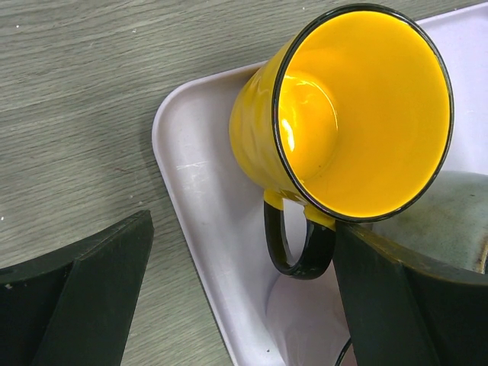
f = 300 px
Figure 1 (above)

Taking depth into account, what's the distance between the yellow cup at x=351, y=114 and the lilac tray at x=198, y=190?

About 10.7 cm.

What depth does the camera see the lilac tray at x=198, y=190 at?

About 18.9 cm.

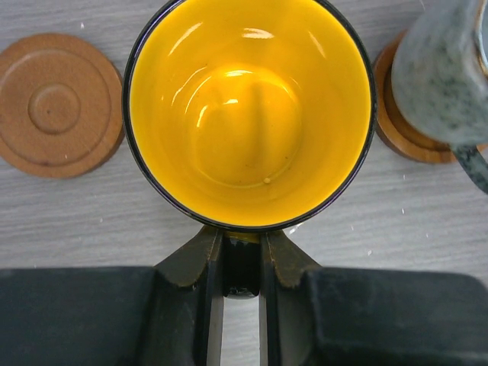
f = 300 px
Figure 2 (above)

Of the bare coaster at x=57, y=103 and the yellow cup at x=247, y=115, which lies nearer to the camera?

The yellow cup.

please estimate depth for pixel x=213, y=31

About 10.8 cm.

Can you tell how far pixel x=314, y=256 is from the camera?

About 23.6 cm.

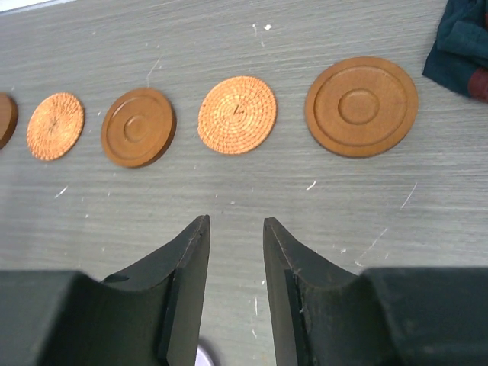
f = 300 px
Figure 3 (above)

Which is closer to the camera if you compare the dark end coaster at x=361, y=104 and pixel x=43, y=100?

The dark end coaster at x=361, y=104.

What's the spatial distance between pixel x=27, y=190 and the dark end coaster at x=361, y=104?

About 46.7 cm.

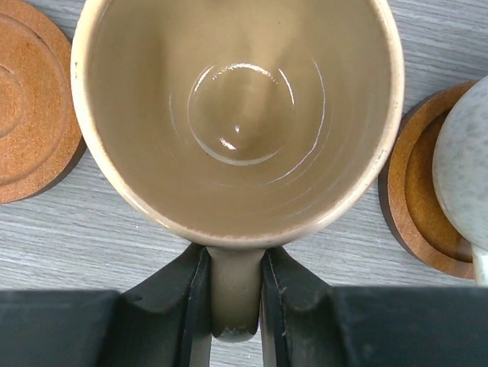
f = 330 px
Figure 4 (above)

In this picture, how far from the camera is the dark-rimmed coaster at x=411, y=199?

About 18.3 cm.

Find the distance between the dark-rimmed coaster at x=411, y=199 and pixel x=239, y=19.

About 13.1 cm.

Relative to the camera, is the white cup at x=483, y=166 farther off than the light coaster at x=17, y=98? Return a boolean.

False

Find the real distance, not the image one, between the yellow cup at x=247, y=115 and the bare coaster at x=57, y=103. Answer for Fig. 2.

About 17.8 cm.

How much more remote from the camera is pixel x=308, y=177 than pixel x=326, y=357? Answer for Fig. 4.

About 6.8 cm.

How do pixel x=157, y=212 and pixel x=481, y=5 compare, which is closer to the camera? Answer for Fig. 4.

Pixel x=157, y=212.

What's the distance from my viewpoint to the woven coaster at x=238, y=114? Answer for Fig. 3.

About 35.2 cm.

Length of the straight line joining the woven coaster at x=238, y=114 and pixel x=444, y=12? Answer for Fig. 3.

About 23.8 cm.

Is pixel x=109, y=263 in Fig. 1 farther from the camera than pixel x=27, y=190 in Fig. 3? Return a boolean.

False

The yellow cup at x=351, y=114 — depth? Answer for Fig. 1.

About 18.6 cm.

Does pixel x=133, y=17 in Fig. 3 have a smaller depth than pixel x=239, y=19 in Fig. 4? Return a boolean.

False

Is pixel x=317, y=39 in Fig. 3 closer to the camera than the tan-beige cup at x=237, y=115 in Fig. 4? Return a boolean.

False

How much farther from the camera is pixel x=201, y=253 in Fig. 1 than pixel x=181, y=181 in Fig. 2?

8.1 cm.

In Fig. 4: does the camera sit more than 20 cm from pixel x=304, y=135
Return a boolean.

False

